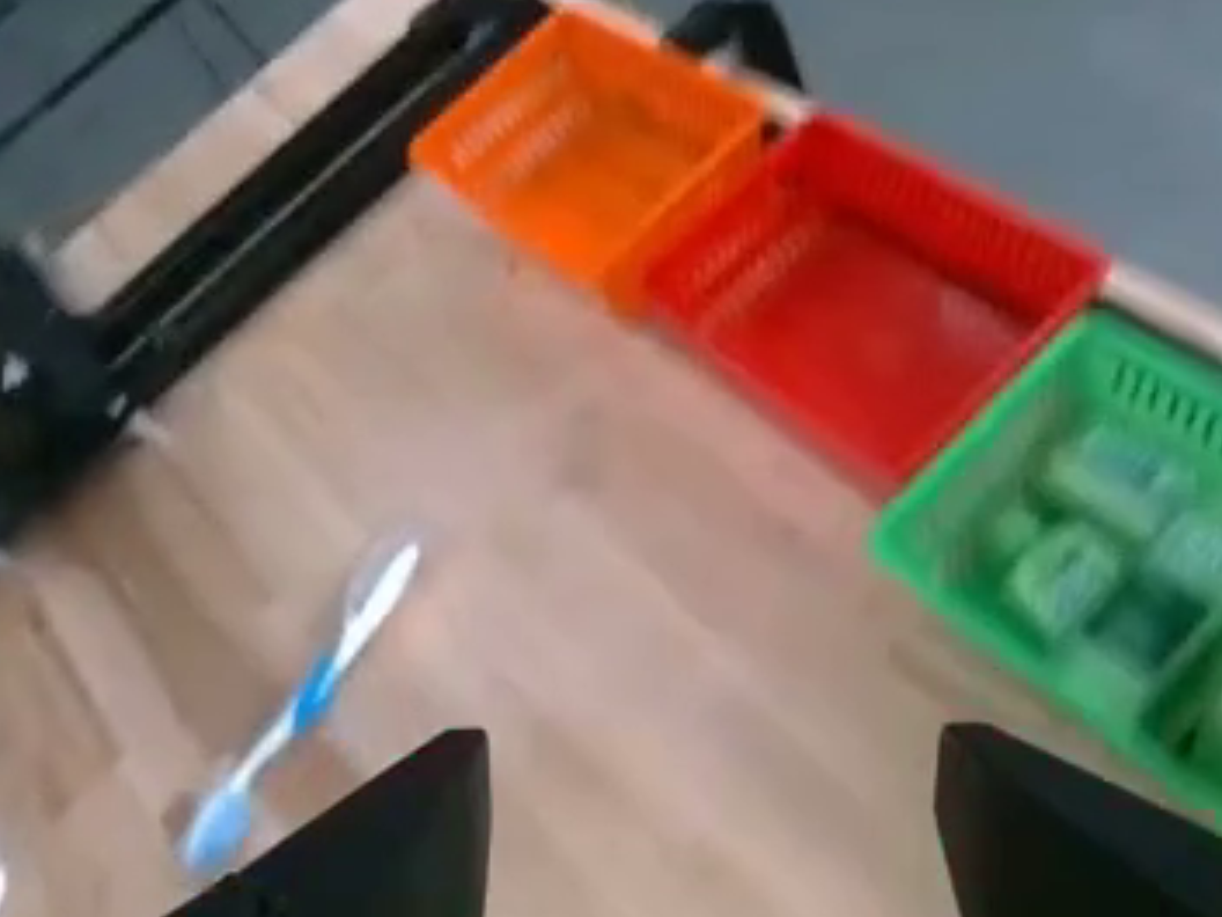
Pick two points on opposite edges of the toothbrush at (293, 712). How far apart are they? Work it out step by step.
Real span ≈ 16.6 cm
Edge pixels: (193, 871), (401, 543)
Span in the image = √((401 - 193)² + (871 - 543)²) = 388 px
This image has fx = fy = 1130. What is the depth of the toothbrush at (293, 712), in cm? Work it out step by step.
Depth = focal length × real span / span in the image = 1130 × 16.6 / 388 = 48.3 cm
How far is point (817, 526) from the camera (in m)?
0.444
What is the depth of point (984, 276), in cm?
44.2
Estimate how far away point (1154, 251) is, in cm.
141.7
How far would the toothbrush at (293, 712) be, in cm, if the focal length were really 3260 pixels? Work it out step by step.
Depth = focal length × real span / span in the image = 3260 × 16.6 / 388 = 139.5 cm
